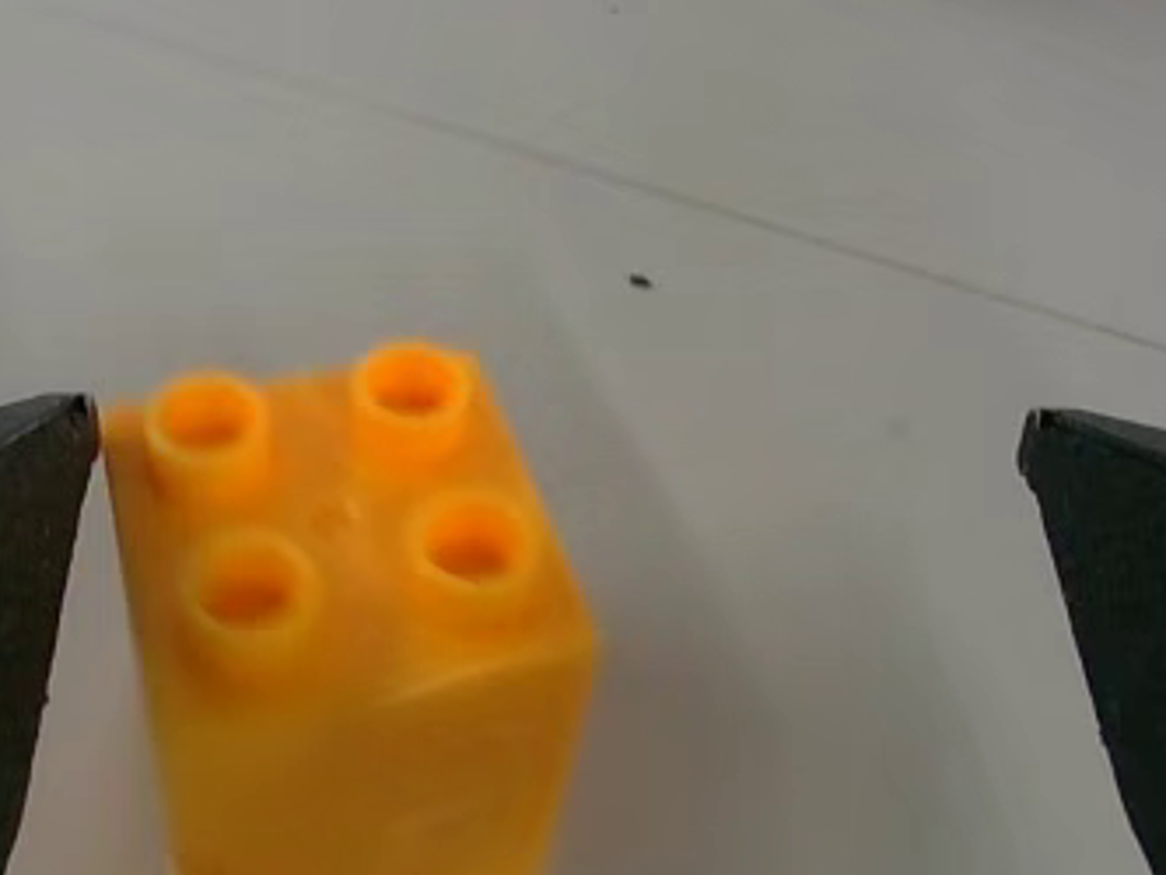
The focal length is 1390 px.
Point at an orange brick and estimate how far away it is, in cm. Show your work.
Location: (358, 663)
Opposite edges: (145, 688), (595, 617)
Size in pixels = √((595 - 145)² + (688 - 617)²) = 456 px
Physical size ≈ 3.3 cm
Distance = focal length × physical size / size in pixels = 1390 × 3.3 / 456 = 10.1 cm
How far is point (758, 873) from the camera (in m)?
0.12
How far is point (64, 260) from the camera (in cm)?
18.7
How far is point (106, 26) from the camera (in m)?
0.23
